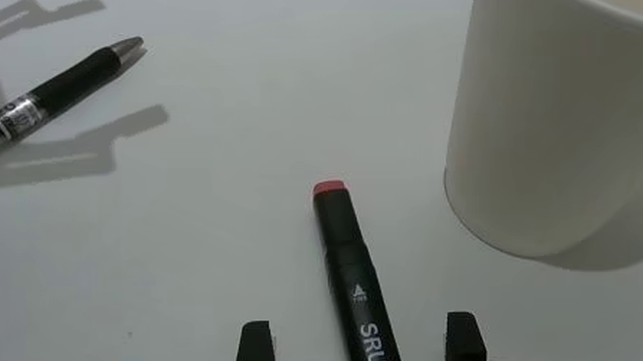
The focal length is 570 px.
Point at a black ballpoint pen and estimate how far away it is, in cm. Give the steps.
Pixel: (23, 112)
Opposite edges: (1, 107), (21, 139)
Size in the image = sqrt((21 - 1)**2 + (139 - 107)**2) = 38 px
Real size ~ 1.4 cm
Distance = focal length * real size / size in the image = 570 * 1.4 / 38 = 21.0 cm
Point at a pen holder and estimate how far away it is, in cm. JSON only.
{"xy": [600, 72], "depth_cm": 12.7}
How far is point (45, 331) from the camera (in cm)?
18.5
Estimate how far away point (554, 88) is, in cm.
13.9
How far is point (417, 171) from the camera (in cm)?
23.9
